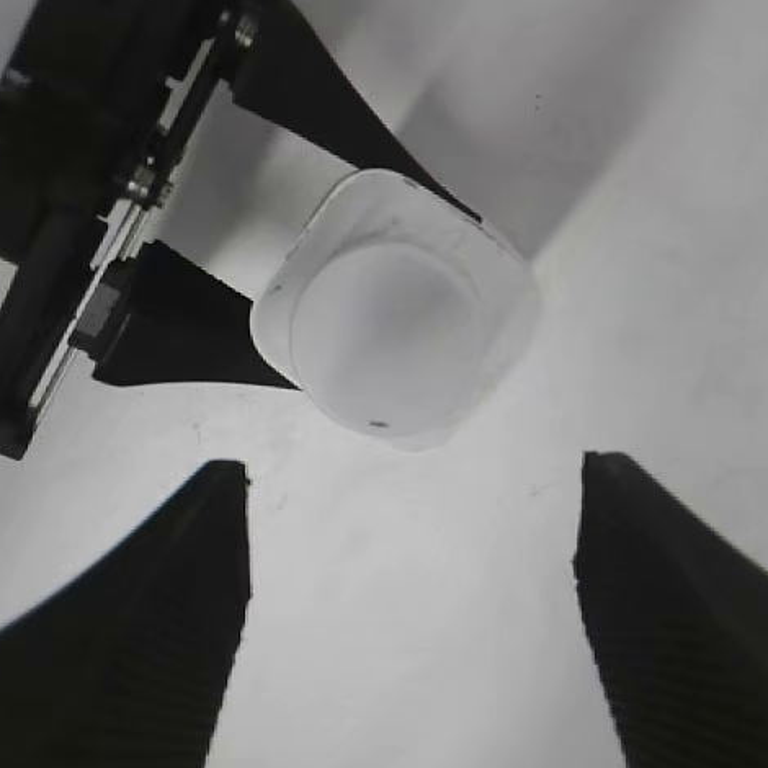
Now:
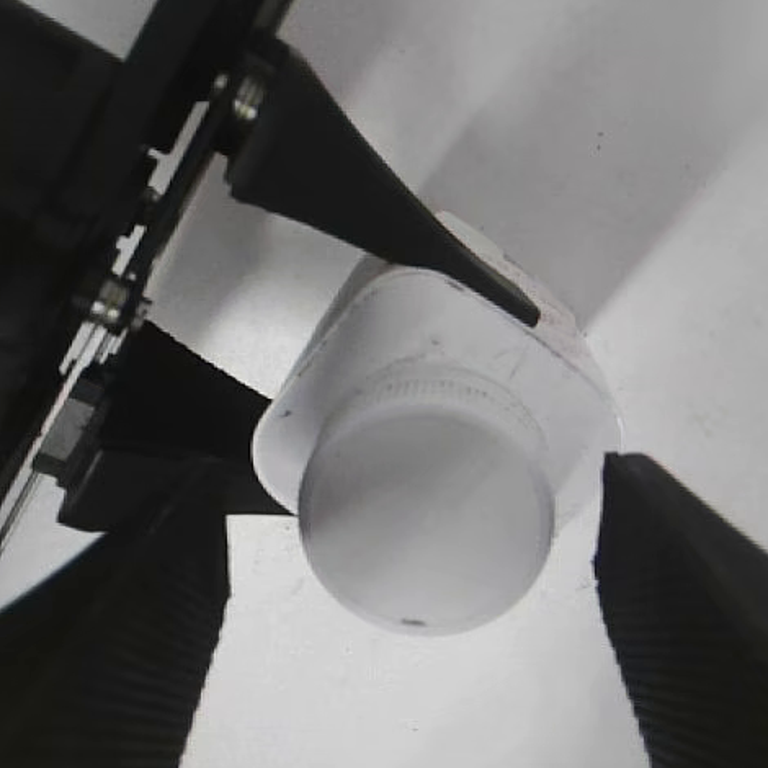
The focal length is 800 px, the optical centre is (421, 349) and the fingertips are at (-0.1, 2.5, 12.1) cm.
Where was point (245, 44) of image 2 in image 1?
out of view
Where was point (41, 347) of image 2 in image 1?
[84, 223]
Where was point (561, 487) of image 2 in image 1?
[496, 336]
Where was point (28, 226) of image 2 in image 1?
[85, 109]
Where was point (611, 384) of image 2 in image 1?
[547, 301]
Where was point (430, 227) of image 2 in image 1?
[389, 137]
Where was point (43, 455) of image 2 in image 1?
[77, 333]
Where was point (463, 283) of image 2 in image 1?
[417, 182]
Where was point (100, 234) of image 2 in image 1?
[135, 129]
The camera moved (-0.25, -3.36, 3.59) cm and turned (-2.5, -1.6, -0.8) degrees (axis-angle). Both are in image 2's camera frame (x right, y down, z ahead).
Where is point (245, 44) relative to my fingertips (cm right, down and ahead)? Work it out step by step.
In image 1: out of view, so can't triangulate
Depth by eye ≈ 13.2 cm
Right of the camera = (x − centre x) × depth ÷ focal length = (245 − 421) × 13.2 ÷ 800 = -2.9 cm
Down from the camera = (y − centre y) × depth ÷ focal length = (44 − 349) × 13.2 ÷ 800 = -5.0 cm
From the fingertips = (right, down, depth) − fingertips = (-2.9, -5.0, 13.2) − (-0.1, 2.5, 12.1) = (-2.8, -7.5, 1.1) cm
Is that point where the fingertips would close? no
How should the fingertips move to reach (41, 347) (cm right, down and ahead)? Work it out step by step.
In image 1: (84, 223)
Lens distortion: small
With the camera's turn undone = (84, 223) rotated by (2.5, 1.6, 0.8) degrees = (109, 184)
Shift in y = 184 − 347 = -163 px
Pixels from centre = 184 − 349 = -165 px
Depth = (focal length × move down − pixels from centre × move ahead) ÷ shift = (800 × (-3.36) − (-165) × 3.59) ÷ (-163) = (-2688 − (-592.35)) ÷ (-163) = -2095.65 ÷ (-163) = 12.9 cm
Right of the camera = (x − centre x) × depth ÷ focal length = (41 − 421) × 12.9 ÷ 800 = -6.1 cm
Down from the camera = (y − centre y) × depth ÷ focal length = (347 − 349) × 12.9 ÷ 800 = 0.0 cm
From the fingertips = (right, down, depth) − fingertips = (-6.1, 0.0, 12.9) − (-0.1, 2.5, 12.1) = (-6.0, -2.5, 0.8) cm
Is that point where the fingertips would close? no
